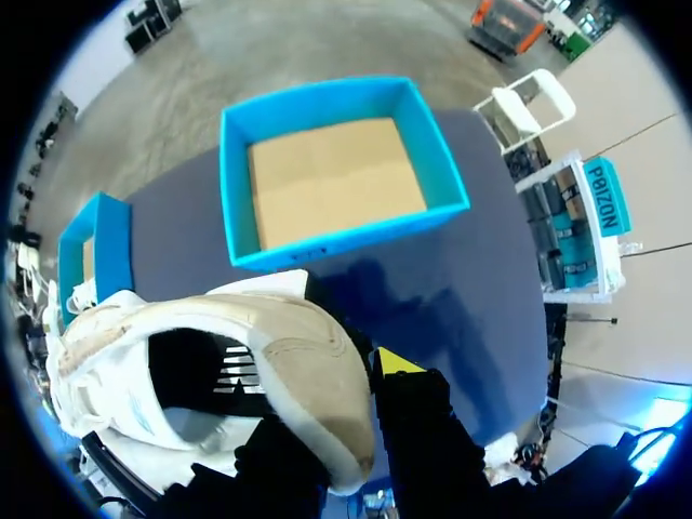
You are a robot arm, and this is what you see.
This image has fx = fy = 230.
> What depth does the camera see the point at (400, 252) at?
45.3 cm.
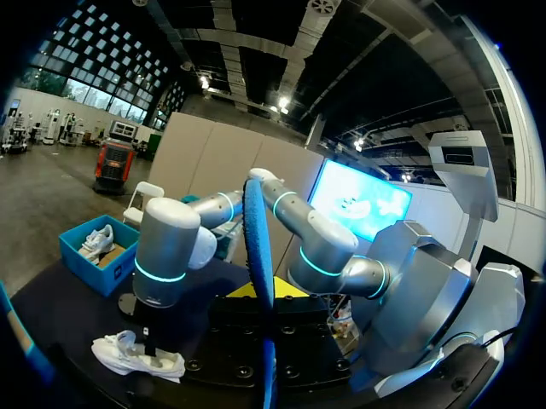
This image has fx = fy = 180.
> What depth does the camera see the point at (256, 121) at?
668.5 cm.
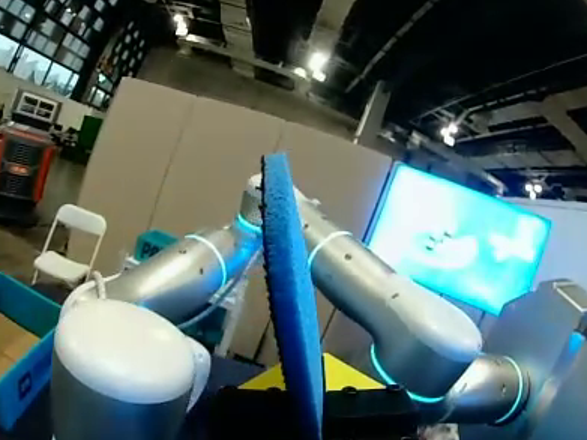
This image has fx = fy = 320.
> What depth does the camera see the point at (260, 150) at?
226.6 cm.
